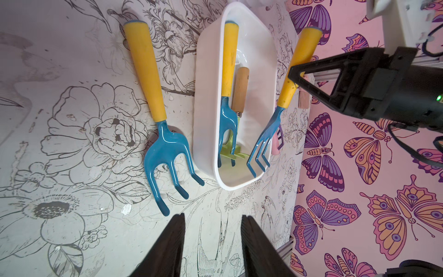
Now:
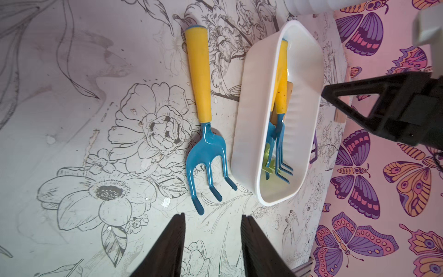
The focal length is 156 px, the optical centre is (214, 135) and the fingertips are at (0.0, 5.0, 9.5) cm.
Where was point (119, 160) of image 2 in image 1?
[60, 173]
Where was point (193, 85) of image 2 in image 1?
[141, 83]
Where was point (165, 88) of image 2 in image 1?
[108, 89]
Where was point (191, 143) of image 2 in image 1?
[148, 144]
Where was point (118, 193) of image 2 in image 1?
[64, 208]
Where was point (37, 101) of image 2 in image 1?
out of view
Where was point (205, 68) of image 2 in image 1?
[150, 64]
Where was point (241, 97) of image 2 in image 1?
[198, 92]
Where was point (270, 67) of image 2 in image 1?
[217, 52]
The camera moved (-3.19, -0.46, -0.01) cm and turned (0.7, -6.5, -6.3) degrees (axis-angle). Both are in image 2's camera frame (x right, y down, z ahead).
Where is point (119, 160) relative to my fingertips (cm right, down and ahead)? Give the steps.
Same point in image 1: (60, 173)
Lens distortion: small
Corrected for the turn = (60, 173) rotated by (-0.7, 6.5, 6.3) degrees = (88, 157)
Shift in x = 88 - 119 = -31 px
Pixels from centre = 88 - 214 = -126 px
Depth = (focal length * move right - pixels from centre * move ahead) / shift = (156 * (-3.19) - (-126) * (-0.01)) / (-31) = (-497.64 - 1.26) / (-31) = -498.9 / (-31) = 16.1 cm
Right of the camera ~ -9.8 cm
Down from the camera ~ 2.4 cm
From the fingertips = (right, down, depth) - fingertips = (-9.8, 2.4, 16.1) - (0.0, 5.0, 9.5) = (-9.8, -2.6, 6.6) cm
Between the fingers? no
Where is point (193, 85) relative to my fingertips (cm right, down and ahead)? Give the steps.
Same point in image 1: (141, 83)
Lens distortion: small
Corrected for the turn = (141, 83) rotated by (-0.7, 6.5, 6.3) degrees = (167, 81)
Shift in x = 167 - 193 = -26 px
Pixels from centre = 167 - 214 = -47 px
Depth = (focal length * move right - pixels from centre * move ahead) / shift = (156 * (-3.19) - (-47) * (-0.01)) / (-26) = (-497.64 - 0.47) / (-26) = -498.11 / (-26) = 19.2 cm
Right of the camera ~ -2.5 cm
Down from the camera ~ -5.9 cm
From the fingertips = (right, down, depth) - fingertips = (-2.5, -5.9, 19.2) - (0.0, 5.0, 9.5) = (-2.5, -10.9, 9.7) cm
Between the fingers? no
